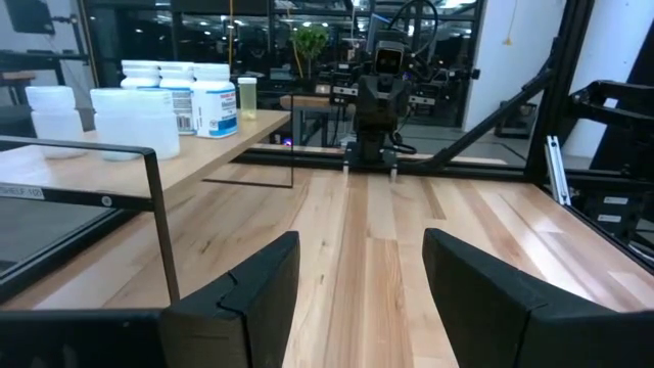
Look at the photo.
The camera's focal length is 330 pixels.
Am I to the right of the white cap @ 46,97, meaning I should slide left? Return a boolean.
True
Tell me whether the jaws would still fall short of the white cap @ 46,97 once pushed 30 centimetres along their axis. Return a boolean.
False
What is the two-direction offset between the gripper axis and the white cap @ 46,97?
Left: 25.4 centimetres, up: 3.2 centimetres
